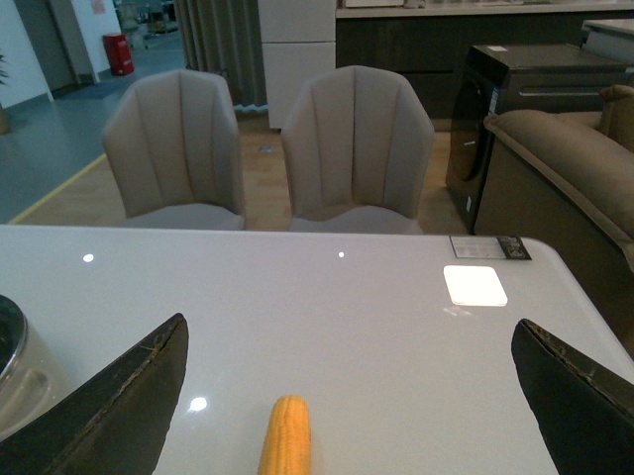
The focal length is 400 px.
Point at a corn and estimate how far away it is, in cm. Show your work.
Position in the image: (287, 440)
Endpoints: (266, 434), (309, 434)
Apparent size = 309 - 266 = 43 px
Physical size ≈ 4.1 cm
Distance from the camera = focal length · physical size / apparent size = 400 · 4.1 / 43 = 38.1 cm
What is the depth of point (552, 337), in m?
0.090
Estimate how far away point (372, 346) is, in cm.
55.2
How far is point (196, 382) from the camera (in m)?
0.498
